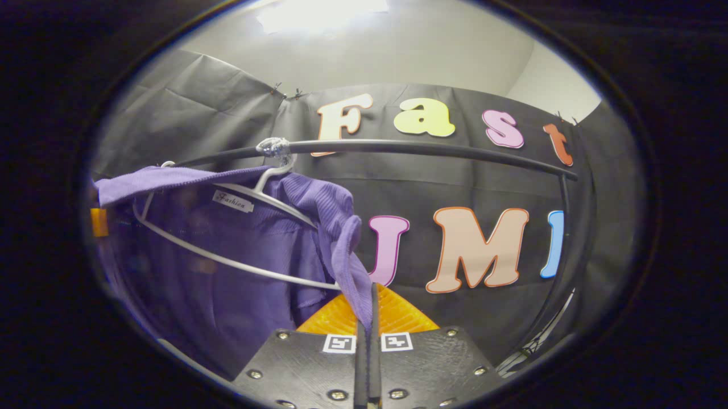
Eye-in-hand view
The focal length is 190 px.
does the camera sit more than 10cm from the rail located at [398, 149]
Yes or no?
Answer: yes
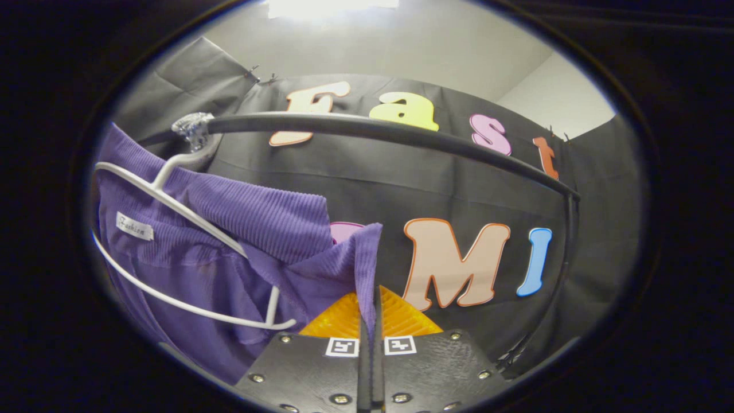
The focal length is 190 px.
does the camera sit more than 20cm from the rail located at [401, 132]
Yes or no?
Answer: no
